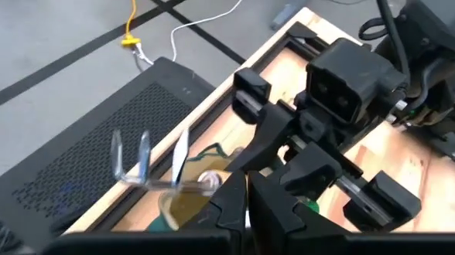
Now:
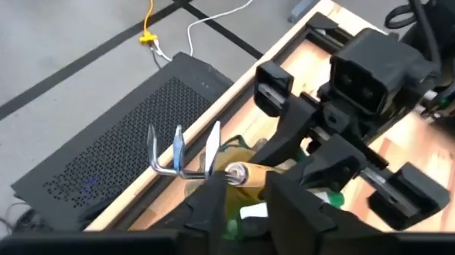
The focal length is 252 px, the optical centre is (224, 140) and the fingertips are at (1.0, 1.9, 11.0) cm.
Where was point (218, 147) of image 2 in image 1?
[188, 157]
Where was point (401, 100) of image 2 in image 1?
[375, 109]
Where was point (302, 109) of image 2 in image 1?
[279, 117]
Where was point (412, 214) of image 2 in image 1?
[385, 223]
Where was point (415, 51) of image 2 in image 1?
[387, 62]
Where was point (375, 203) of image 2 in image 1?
[351, 212]
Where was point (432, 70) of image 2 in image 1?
[403, 81]
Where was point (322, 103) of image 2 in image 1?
[298, 111]
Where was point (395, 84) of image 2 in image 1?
[368, 94]
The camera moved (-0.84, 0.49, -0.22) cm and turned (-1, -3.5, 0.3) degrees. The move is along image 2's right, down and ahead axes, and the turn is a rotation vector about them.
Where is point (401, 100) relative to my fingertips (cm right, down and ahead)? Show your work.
Same point in image 1: (375, 109)
Lens distortion: small
With the camera's turn undone = (375, 109) rotated by (1, 3.5, -0.3) degrees = (397, 102)
Parallax in x = 397 - 401 = -4 px, too small to triangulate
Depth by eye ≈ 17.7 cm
Right of the camera ≈ 12.7 cm
Down from the camera ≈ -2.8 cm
Offset = (right, down, depth) - fingertips = (12.7, -2.8, 17.7) - (1.0, 1.9, 11.0) = (11.7, -4.7, 6.7) cm
Is that point where the fingertips would close? no
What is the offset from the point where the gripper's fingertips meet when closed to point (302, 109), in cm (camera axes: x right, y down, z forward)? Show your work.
Same point in image 1: (279, 117)
Lens distortion: small
With the camera's turn undone = (279, 117) rotated by (1, 3.5, -0.3) degrees = (295, 112)
Parallax in x = 295 - 302 = -7 px, too small to triangulate
Depth by eye ≈ 21.3 cm
Right of the camera = (x - centre x) · depth / focal length = (302 - 224) · 21.3 / 252 = 6.6 cm
Down from the camera = (y - centre y) · depth / focal length = (109 - 140) · 21.3 / 252 = -2.6 cm
Offset = (right, down, depth) - fingertips = (6.6, -2.6, 21.3) - (1.0, 1.9, 11.0) = (5.6, -4.5, 10.3) cm
Is that point where the fingertips would close? no
